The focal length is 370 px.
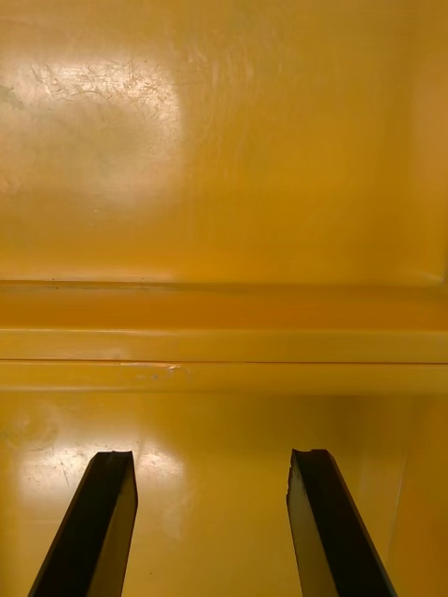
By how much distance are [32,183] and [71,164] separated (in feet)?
0.080

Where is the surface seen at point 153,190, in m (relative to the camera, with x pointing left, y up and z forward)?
(0.034, 0.055, 0.204)

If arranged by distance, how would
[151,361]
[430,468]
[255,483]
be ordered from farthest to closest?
[255,483]
[430,468]
[151,361]

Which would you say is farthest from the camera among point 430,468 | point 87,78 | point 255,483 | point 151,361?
point 255,483

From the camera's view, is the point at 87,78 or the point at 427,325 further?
the point at 87,78

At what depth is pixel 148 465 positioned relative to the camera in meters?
0.245

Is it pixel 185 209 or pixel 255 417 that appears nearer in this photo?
pixel 185 209

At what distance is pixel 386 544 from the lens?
0.264m

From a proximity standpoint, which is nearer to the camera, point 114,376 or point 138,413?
point 114,376

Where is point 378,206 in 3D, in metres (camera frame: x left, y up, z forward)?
(-0.093, 0.047, 0.208)

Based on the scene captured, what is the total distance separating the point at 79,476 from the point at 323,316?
0.196m

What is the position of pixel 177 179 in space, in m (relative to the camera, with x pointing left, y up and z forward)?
(0.021, 0.061, 0.202)

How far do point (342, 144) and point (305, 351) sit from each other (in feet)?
0.386

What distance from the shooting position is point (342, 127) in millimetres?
197

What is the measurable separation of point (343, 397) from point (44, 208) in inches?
8.45

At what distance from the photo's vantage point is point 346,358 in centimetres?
16.0

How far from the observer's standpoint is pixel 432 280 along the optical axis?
0.218 metres

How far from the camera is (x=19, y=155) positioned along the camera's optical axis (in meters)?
0.197

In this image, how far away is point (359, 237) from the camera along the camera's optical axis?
0.212 meters

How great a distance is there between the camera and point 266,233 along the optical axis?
211 millimetres

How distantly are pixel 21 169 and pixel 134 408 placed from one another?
0.156 m

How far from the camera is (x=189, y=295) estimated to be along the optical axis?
0.201m

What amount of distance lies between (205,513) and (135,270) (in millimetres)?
178
